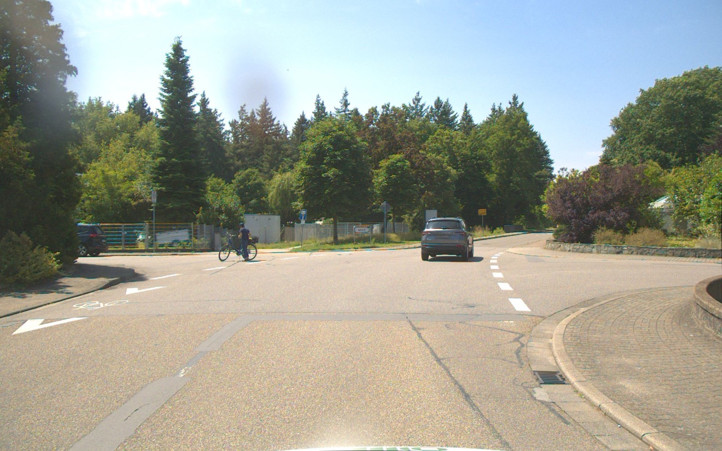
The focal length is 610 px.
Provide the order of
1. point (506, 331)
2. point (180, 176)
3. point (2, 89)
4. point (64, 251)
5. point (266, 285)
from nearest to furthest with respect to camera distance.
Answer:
point (506, 331)
point (266, 285)
point (2, 89)
point (64, 251)
point (180, 176)

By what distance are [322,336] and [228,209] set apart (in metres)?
40.6

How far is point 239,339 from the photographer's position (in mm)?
7960

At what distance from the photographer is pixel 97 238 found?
102 ft

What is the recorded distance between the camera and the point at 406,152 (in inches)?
2103

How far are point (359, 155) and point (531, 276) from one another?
31060 millimetres

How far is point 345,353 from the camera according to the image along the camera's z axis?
722 centimetres

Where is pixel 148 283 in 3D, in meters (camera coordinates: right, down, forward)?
(-5.80, 1.57, 16.10)

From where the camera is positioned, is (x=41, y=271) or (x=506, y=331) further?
(x=41, y=271)

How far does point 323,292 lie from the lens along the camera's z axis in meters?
12.9

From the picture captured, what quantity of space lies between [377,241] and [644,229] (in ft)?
65.8

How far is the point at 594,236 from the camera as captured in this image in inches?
1253

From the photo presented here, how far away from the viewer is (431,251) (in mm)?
22638

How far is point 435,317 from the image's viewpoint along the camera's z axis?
986 centimetres

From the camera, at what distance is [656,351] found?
711 cm

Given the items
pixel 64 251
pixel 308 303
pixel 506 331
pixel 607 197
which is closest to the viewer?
pixel 506 331

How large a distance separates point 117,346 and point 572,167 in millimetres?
37688

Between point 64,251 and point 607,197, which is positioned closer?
point 64,251

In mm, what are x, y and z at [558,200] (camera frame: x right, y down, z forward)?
(10719, -1144, 33924)

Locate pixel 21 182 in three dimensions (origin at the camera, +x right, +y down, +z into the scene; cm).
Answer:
(-952, -102, 1676)

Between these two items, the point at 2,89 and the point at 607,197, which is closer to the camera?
the point at 2,89

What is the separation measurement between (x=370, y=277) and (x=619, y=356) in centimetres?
990

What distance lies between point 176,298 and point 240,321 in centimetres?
360
